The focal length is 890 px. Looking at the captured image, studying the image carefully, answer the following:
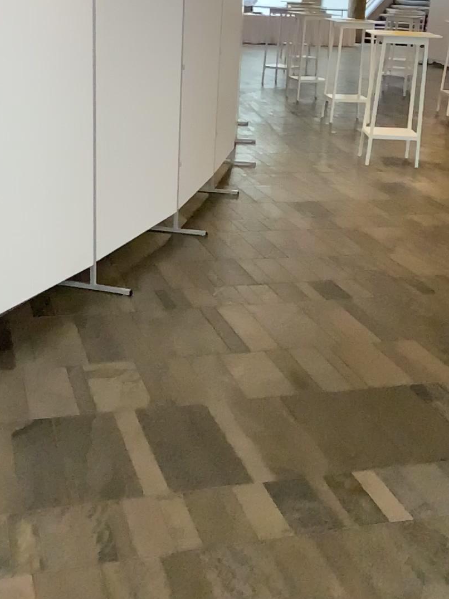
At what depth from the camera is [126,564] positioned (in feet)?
8.19

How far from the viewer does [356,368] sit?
386cm

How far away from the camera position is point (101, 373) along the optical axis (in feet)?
12.2

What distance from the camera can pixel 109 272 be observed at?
16.1ft

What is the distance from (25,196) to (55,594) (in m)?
2.04

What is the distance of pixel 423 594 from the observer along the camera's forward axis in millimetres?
2424

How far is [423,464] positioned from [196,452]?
0.79 meters

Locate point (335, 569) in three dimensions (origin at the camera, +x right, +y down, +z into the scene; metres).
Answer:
(0.31, 0.76, 2.52)

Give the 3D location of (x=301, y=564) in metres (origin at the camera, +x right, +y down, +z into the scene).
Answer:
(0.22, 0.75, 2.53)

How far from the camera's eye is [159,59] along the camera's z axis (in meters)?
4.99

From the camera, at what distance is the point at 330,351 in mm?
4021

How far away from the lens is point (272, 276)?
4962 mm

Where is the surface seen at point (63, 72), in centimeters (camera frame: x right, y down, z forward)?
(-73, -103, 405)

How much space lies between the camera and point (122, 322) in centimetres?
424
